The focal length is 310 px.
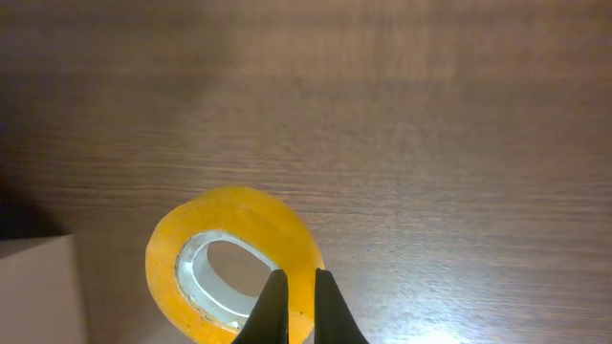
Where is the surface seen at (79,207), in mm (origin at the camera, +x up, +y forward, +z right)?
(-30, 252, -183)

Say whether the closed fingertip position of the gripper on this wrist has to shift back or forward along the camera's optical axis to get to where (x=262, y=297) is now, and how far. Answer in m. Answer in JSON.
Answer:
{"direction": "back", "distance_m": 0.021}

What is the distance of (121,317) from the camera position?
25.7cm

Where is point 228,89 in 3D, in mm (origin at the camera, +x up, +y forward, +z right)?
(63, 240, -58)

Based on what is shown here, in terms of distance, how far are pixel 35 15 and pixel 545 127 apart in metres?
0.403

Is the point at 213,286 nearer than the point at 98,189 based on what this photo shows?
Yes

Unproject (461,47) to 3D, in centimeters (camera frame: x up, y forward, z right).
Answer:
(9.3, 23.0, 11.8)

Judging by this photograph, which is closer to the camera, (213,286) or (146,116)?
(213,286)

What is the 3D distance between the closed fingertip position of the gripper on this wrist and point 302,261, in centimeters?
0.7

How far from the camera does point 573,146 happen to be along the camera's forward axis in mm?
233

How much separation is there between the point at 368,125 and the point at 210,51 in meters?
0.134

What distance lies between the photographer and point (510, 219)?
0.782 ft

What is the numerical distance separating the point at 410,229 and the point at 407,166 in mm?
49

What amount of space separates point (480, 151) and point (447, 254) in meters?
0.084

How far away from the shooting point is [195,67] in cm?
24.0

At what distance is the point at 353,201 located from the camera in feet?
0.793

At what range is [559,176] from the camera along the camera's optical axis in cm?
23.5

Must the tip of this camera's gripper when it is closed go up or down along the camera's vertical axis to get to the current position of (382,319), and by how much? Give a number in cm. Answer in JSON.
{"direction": "down", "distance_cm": 8.5}

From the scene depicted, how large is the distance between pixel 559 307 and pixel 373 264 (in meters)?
0.150

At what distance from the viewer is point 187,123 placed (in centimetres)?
24.3

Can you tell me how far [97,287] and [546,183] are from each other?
370 mm

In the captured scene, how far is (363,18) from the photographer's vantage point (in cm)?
23.2

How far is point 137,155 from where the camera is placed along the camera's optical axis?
247 mm

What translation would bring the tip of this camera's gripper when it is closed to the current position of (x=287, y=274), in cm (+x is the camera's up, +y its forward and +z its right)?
(0.3, 0.0, -0.5)
